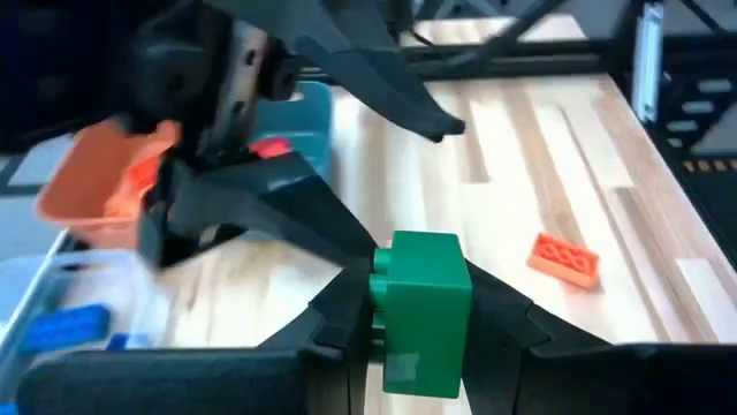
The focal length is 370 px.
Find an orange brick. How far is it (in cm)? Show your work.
Location: (561, 259)
Edges: (560, 277), (573, 244)
Apparent size = sqrt((573 - 560)^2 + (277 - 244)^2) = 35 px
True size: about 3.8 cm
Depth = focal length * true size / apparent size = 370 * 3.8 / 35 = 40.2 cm
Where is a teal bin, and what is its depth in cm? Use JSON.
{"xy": [295, 120], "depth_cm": 52.1}
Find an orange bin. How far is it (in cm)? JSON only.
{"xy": [90, 197], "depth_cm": 44.5}
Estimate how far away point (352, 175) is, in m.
0.494
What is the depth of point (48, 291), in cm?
39.0
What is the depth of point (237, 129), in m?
0.153
